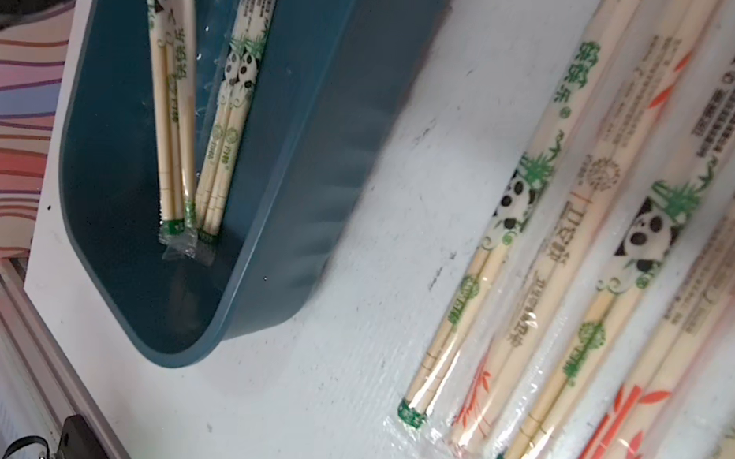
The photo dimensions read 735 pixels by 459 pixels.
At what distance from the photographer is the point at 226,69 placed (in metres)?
0.284

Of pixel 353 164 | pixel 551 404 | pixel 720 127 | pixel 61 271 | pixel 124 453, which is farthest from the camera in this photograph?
pixel 61 271

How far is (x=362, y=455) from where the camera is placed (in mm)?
230

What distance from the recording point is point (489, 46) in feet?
0.668

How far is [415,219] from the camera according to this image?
0.220 meters

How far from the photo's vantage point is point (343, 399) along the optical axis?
0.237 m

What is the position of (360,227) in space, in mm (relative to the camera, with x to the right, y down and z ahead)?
(-5, -1, 235)

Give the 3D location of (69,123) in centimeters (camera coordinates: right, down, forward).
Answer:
(-16.4, -5.4, 27.6)

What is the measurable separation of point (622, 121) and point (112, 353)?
34.0cm

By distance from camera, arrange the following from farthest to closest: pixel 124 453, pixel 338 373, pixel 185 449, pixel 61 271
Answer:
1. pixel 61 271
2. pixel 124 453
3. pixel 185 449
4. pixel 338 373

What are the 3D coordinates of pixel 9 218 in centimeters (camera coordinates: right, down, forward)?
(-34.9, -0.9, 48.2)

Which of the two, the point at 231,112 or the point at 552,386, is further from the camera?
the point at 231,112

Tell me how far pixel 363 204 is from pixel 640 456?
0.131 m

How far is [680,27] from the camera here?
16.5 cm

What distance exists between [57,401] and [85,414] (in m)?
0.049

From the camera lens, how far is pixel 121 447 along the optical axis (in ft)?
1.139

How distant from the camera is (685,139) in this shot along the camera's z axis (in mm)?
163

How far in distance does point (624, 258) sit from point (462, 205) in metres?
0.059

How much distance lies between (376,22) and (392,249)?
8.8cm

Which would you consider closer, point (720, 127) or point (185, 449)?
point (720, 127)

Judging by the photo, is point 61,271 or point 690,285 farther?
point 61,271

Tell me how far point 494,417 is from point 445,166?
0.292ft

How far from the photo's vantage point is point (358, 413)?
0.761 feet
